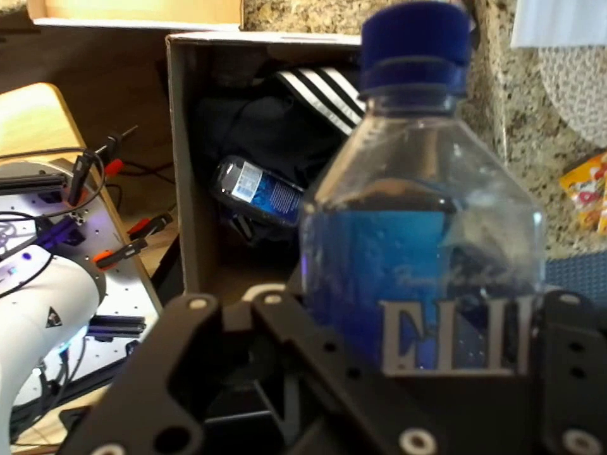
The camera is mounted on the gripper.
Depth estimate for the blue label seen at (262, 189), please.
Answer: About 0.633 m
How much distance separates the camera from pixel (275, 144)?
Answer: About 0.596 m
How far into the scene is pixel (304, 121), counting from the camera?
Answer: About 0.573 m
